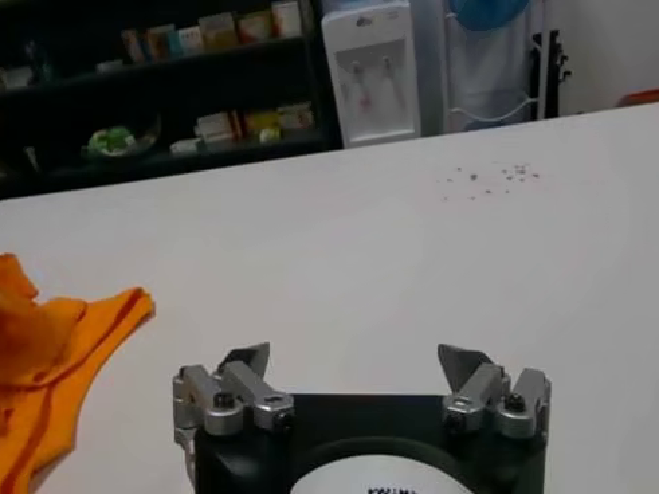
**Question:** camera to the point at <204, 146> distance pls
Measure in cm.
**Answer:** About 194.6 cm.

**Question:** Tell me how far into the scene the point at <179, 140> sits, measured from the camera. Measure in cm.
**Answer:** Around 213.1 cm.

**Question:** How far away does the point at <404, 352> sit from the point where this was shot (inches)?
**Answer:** About 13.2 in from the camera.

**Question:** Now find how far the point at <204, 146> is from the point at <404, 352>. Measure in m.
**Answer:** roughly 1.795 m

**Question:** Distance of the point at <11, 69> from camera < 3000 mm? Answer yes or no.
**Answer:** Yes.

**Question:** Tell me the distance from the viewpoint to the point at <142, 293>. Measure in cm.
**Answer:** Its depth is about 45.6 cm.

